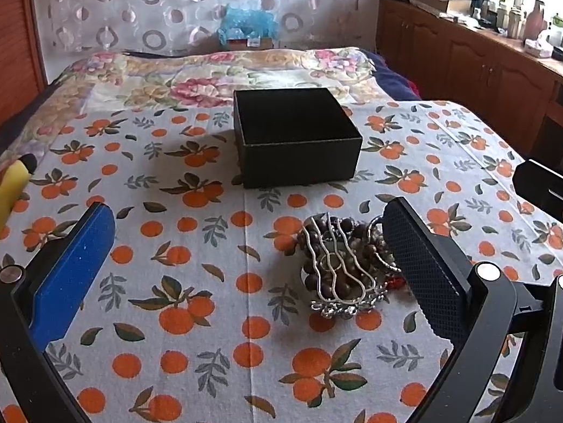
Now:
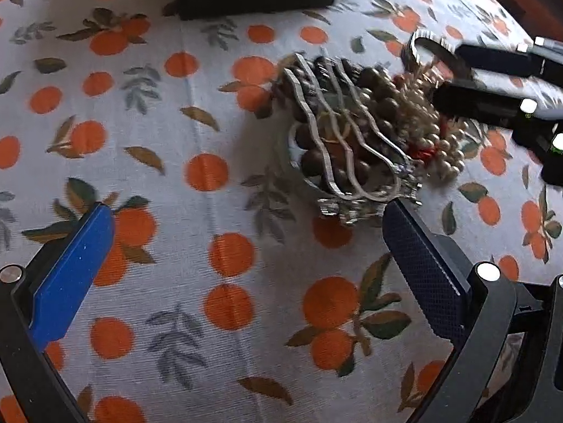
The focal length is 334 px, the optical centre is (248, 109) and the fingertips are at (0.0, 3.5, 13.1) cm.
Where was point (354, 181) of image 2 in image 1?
[334, 293]
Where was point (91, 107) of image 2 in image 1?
[182, 238]
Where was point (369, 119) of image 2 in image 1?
[354, 258]
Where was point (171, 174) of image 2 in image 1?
[228, 281]
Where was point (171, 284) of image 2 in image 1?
[217, 338]
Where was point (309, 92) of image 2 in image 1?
[317, 241]
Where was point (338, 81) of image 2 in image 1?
[337, 235]
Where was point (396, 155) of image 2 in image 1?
[370, 280]
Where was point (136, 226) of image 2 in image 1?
[202, 306]
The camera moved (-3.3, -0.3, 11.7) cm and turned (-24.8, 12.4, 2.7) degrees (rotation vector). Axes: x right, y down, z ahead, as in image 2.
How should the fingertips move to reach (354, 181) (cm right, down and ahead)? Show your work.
In image 1: (334, 293)
Lens distortion: too large to triangulate
Depth by eye ≈ 14.4 cm
Right of the camera ≈ 4.8 cm
Down from the camera ≈ 3.3 cm
Offset = (right, down, depth) − fingertips = (4.8, 3.3, 14.4) − (0.0, 3.5, 13.1) = (4.8, -0.2, 1.3) cm
Between the fingers? maybe
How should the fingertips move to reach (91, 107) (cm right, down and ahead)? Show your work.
In image 1: (182, 238)
Lens distortion: too large to triangulate
Depth by eye ≈ 17.4 cm
Right of the camera ≈ -8.9 cm
Down from the camera ≈ -0.1 cm
Offset = (right, down, depth) − fingertips = (-8.9, -0.1, 17.4) − (0.0, 3.5, 13.1) = (-8.9, -3.6, 4.3) cm
Between the fingers? no
